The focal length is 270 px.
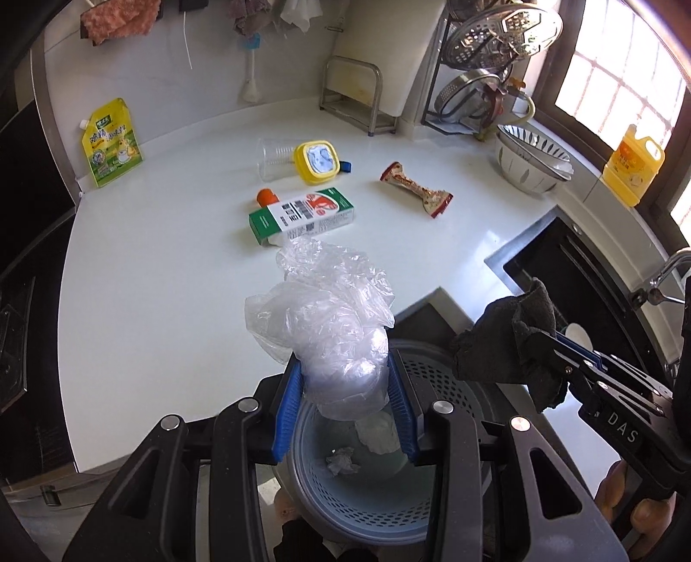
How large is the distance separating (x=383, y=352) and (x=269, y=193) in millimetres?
288

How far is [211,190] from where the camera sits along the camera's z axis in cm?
35.8

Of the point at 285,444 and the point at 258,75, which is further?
the point at 258,75

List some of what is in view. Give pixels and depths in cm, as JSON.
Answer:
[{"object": "blue basket", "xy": [346, 515], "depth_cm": 23.9}]

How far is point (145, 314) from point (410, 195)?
406 millimetres

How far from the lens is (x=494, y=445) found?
0.061 meters

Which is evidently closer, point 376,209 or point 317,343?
point 317,343

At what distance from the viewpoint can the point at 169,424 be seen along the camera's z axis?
0.060 metres

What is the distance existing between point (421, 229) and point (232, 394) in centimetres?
30.8

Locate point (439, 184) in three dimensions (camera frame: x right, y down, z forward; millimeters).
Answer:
(172, -191, 434)

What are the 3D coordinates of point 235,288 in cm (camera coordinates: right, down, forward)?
(-11.9, -0.1, 26.7)

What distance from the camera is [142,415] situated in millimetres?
175

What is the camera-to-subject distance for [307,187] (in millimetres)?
378

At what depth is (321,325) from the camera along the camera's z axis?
105 mm

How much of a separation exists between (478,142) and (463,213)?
442 mm

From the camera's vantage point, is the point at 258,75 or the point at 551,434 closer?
the point at 551,434

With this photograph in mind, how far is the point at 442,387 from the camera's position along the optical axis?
36.0cm

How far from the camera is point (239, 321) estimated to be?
24.7 cm
